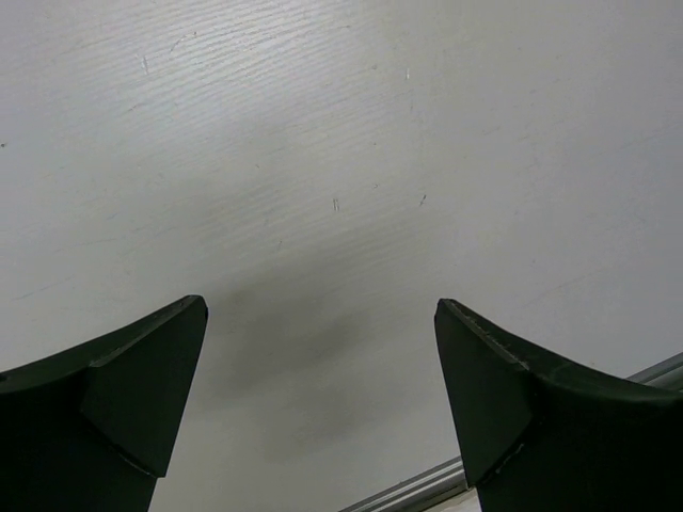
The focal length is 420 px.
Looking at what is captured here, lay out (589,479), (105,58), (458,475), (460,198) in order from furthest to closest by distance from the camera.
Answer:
(458,475) → (460,198) → (105,58) → (589,479)

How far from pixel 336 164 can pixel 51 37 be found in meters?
0.151

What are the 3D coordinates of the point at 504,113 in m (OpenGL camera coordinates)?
(0.100, 0.086, -0.244)

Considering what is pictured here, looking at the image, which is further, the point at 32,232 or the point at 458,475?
the point at 458,475

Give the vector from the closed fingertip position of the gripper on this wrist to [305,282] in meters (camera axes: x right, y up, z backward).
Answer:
(-0.011, 0.004, -0.098)

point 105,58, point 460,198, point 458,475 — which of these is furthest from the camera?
point 458,475

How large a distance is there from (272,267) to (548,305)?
18.5 centimetres

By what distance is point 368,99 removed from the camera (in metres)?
0.230

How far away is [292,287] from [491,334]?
0.157m

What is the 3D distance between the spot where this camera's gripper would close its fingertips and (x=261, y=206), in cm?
10.2

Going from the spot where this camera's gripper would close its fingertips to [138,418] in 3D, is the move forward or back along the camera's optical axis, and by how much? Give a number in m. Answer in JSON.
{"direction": "back", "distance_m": 0.049}

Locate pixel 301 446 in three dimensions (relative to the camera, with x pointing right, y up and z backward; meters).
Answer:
(-0.021, -0.122, -0.274)

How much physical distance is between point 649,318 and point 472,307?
5.49 inches

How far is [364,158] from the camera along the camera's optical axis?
0.237 meters

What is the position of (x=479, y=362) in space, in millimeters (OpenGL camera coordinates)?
(36, -25, -103)

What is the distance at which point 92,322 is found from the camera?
23.3cm

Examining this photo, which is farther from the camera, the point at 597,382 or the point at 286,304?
the point at 286,304

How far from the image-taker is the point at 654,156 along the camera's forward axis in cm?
26.6

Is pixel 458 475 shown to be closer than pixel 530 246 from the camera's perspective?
No

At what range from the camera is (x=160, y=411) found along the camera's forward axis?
113 mm

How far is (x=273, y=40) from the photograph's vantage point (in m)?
0.215

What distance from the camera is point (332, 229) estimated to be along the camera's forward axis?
9.58 inches

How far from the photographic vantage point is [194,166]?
22.3 centimetres

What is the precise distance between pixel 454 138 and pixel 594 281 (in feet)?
0.468

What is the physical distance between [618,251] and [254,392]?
0.843ft

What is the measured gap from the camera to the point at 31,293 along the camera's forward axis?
22.4 centimetres

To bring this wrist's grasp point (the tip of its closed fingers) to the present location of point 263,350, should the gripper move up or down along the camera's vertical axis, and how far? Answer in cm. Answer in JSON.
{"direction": "down", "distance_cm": 3.8}
